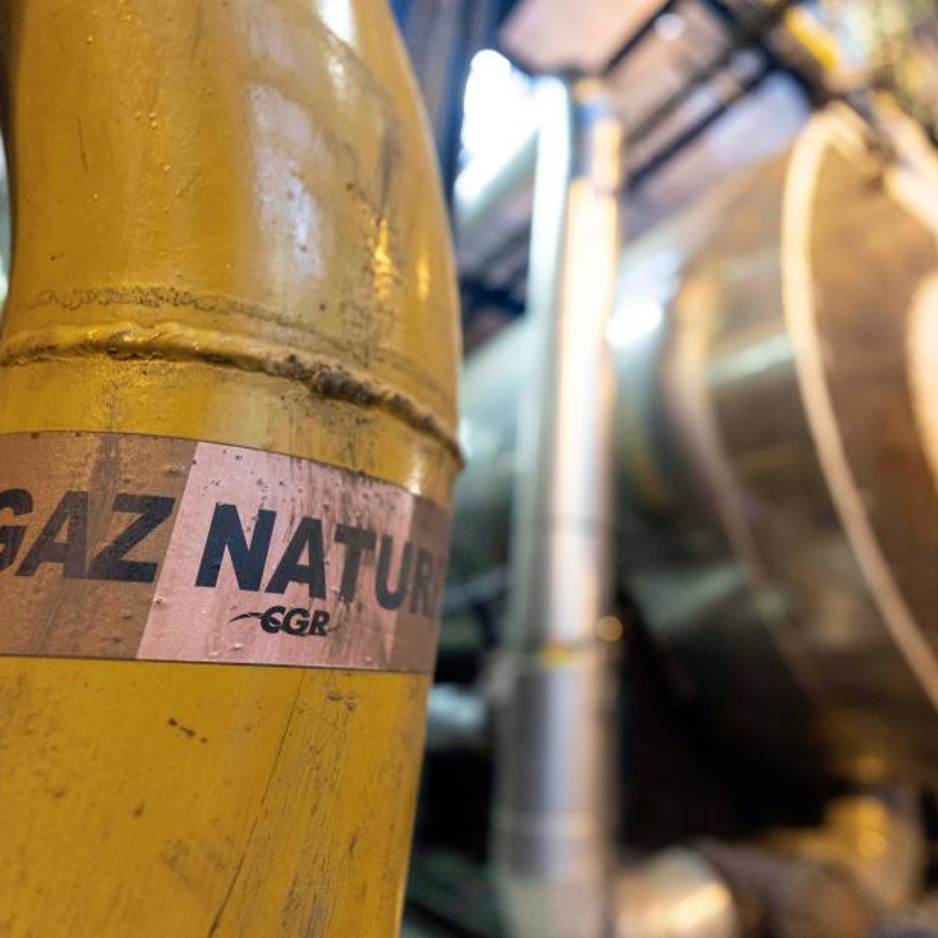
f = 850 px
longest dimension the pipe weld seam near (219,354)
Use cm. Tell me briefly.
Approximately 15.5 centimeters.
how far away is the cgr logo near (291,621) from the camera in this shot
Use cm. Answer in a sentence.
It's roughly 28.4 centimeters from the lens.
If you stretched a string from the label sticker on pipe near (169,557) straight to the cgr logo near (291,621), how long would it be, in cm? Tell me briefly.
Estimated: 4.4 centimeters.
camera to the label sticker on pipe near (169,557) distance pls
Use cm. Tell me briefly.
Around 26.8 centimeters.
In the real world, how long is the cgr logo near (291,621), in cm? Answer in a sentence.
My estimate is 3.7 centimeters.
